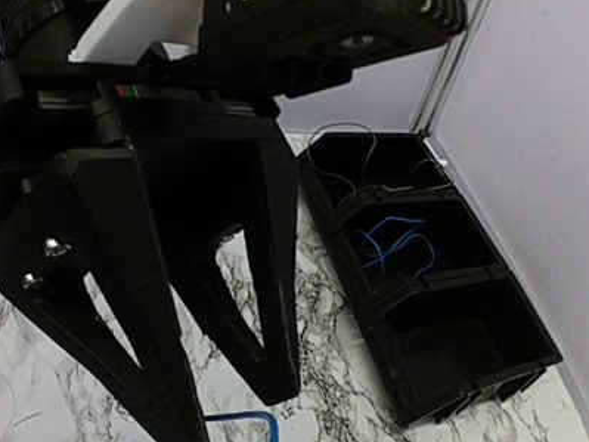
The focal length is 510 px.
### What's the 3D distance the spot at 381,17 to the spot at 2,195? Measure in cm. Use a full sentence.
The 3D distance between the spot at 381,17 and the spot at 2,195 comes to 10.9 cm.

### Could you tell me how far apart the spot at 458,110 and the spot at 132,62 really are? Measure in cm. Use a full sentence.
In the real scene, the spot at 458,110 and the spot at 132,62 are separated by 75.4 cm, point to point.

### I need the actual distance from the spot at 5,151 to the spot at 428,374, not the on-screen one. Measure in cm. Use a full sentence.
The straight-line distance between the spot at 5,151 and the spot at 428,374 is 48.0 cm.

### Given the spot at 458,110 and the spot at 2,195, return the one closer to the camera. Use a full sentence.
Between the spot at 458,110 and the spot at 2,195, the one closer to the camera is the spot at 2,195.

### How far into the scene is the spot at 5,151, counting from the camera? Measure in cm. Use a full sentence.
The range from the camera to the spot at 5,151 is 11.7 cm.

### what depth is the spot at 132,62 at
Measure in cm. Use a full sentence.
Relative to the camera, the spot at 132,62 sits at a depth of 13.6 cm.

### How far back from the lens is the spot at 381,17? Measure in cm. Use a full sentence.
By my estimate, the spot at 381,17 is 8.5 cm from the camera.

